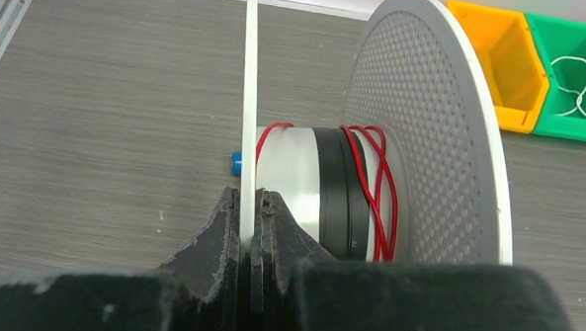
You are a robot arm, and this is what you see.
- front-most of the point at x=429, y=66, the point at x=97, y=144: the point at x=429, y=66
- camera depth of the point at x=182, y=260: 0.087 m
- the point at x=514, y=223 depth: 0.546 m
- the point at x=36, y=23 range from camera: 0.552 m
